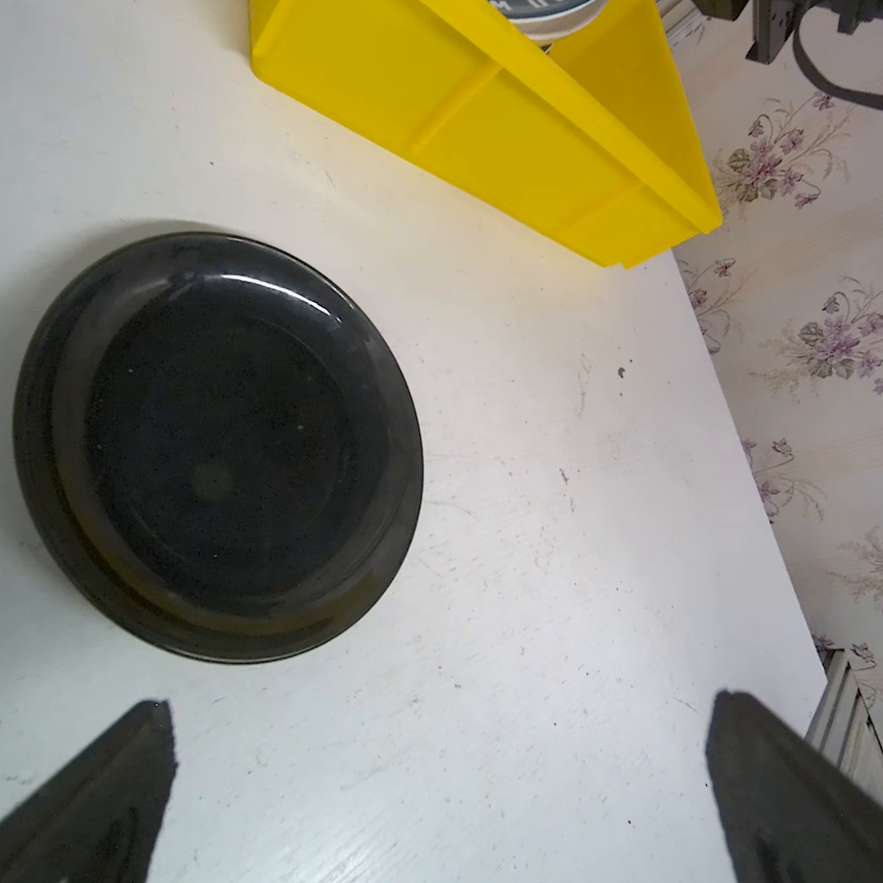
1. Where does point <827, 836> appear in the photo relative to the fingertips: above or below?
Below
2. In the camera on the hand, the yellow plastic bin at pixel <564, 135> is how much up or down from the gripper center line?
Up by 7.7 centimetres
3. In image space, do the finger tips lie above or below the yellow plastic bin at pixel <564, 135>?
Below
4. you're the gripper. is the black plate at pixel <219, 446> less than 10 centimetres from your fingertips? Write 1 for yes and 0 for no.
0
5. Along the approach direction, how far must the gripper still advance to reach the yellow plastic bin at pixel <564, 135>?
30.1 centimetres
